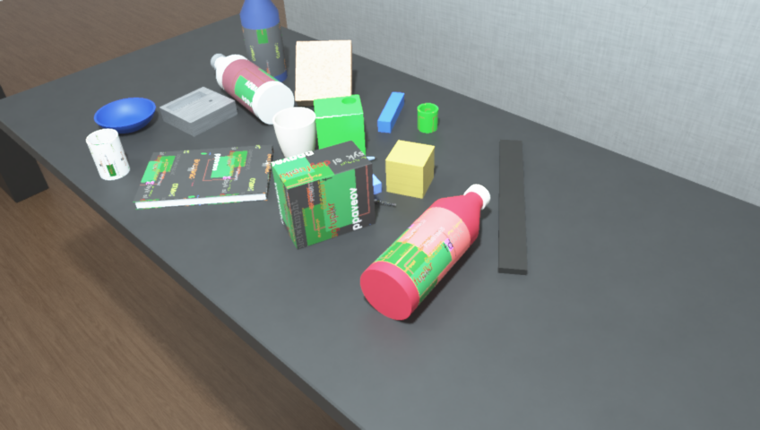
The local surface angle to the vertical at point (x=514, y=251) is 90°.
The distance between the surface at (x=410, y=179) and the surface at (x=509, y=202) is 5 inches.
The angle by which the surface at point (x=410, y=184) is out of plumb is 0°.
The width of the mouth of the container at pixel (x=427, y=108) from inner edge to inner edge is 1 inch.
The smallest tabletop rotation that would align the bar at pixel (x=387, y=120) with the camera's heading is 17°.
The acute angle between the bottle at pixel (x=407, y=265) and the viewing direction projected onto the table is 37°.
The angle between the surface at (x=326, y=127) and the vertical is 0°.
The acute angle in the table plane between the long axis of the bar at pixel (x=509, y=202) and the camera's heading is 11°.
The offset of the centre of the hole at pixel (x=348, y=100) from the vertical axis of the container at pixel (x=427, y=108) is 5 inches.
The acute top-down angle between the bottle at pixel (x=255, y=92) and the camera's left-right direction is 53°.
